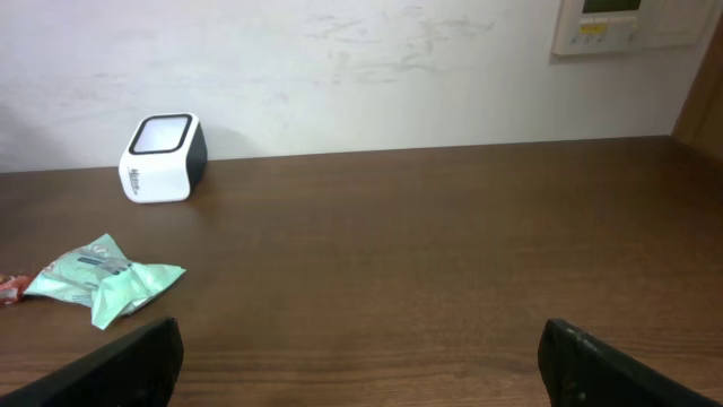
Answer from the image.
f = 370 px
Q: Which direction and how far sideways to align the fingertips with the teal packet? Tell me briefly.
A: 23.7cm to the left, roughly.
Q: How far is the teal packet in front of your fingers, counting only the direction they point? Tell me briefly.
A: 19.3cm ahead.
